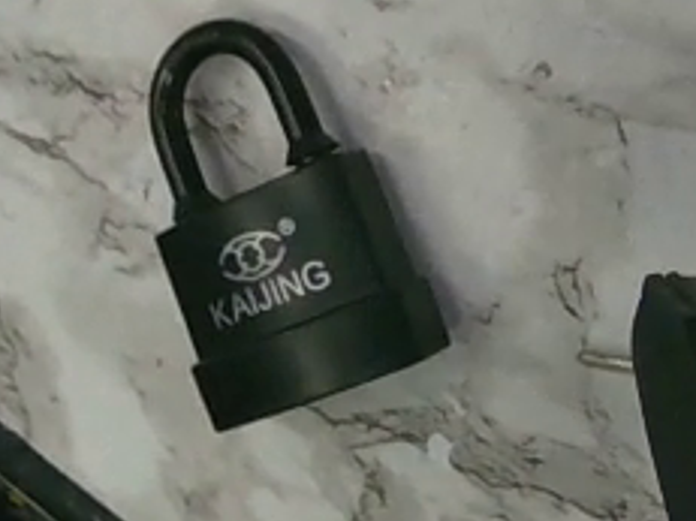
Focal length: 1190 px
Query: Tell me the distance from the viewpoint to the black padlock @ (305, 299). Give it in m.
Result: 0.250m
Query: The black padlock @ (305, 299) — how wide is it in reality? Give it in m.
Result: 0.053m
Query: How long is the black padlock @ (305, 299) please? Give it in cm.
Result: 8.8cm
